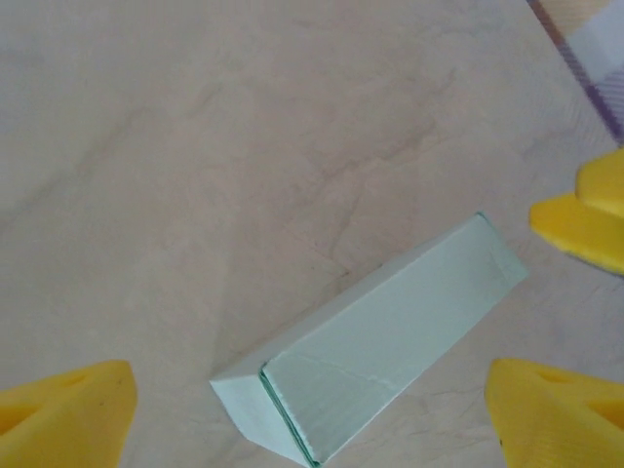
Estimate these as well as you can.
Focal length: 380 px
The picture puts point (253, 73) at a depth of 31.9 cm.
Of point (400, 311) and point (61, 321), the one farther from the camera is point (61, 321).
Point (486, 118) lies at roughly 42.1 cm from the camera.
